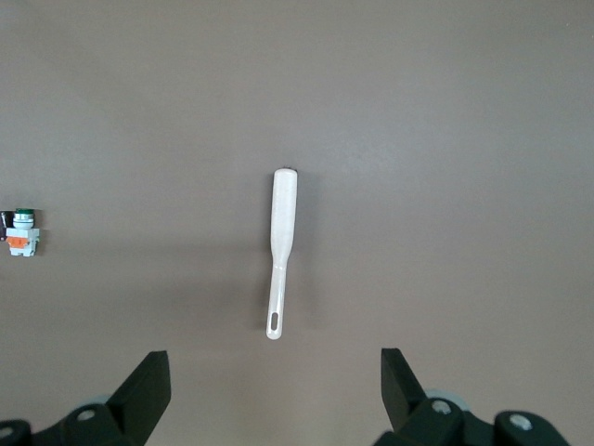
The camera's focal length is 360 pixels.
In camera coordinates, point (x=309, y=345) has a depth of 66 cm.
Looking through the camera, point (x=456, y=228) is about 64 cm away.
The range from the camera to point (x=45, y=165) is 63 cm.
Relative to the camera, point (x=547, y=296) sits at a depth of 65 cm.
